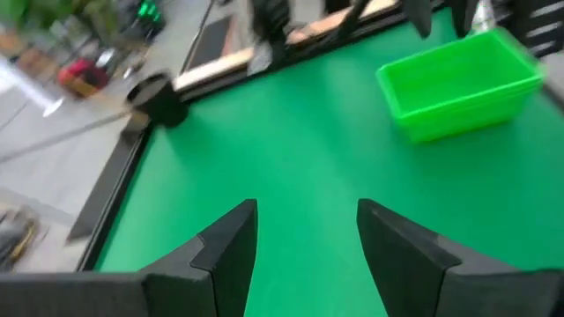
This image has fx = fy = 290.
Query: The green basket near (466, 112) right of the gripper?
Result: Yes.
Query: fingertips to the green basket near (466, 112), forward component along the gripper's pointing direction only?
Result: ~25.0 centimeters.
